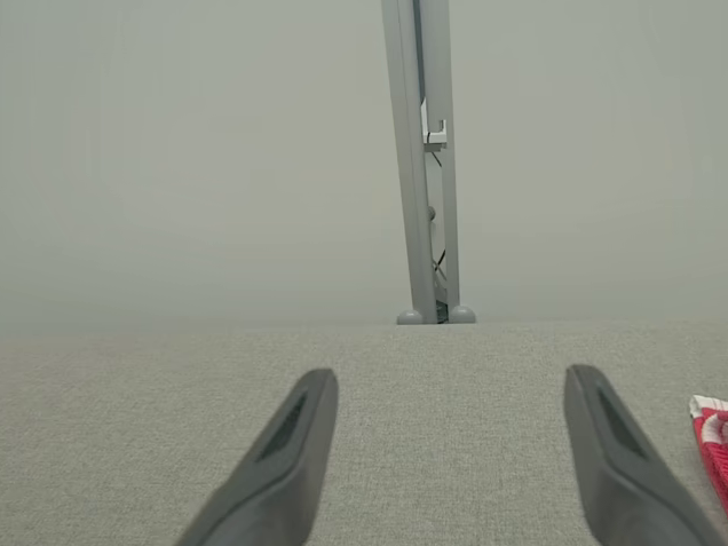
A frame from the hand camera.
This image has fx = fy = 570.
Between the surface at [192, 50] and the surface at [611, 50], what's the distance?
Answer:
~495 mm
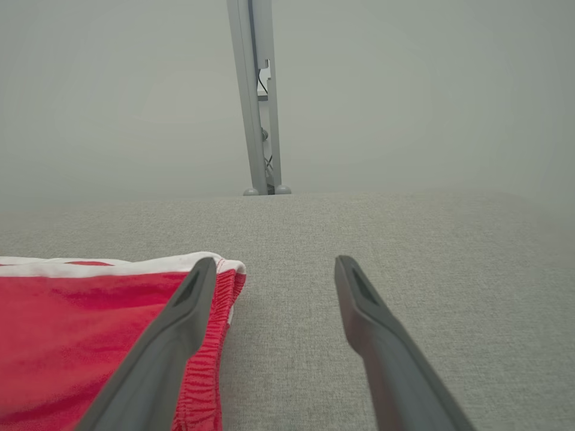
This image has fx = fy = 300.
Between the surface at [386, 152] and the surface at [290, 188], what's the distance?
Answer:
~226 mm
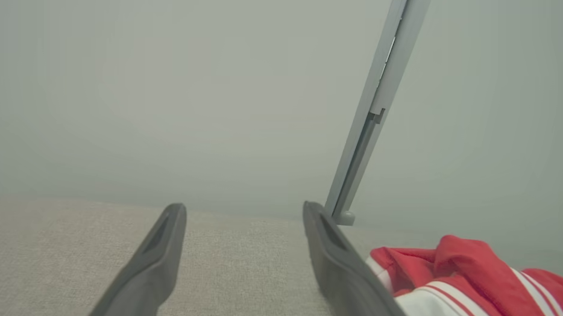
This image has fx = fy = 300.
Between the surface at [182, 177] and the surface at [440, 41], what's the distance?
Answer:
~601 mm
